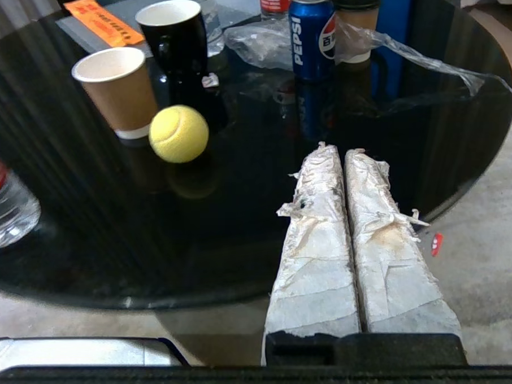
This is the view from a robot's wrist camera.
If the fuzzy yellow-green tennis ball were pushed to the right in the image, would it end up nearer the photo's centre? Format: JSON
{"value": "yes"}
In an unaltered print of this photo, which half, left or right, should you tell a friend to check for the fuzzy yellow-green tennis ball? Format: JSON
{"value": "left"}
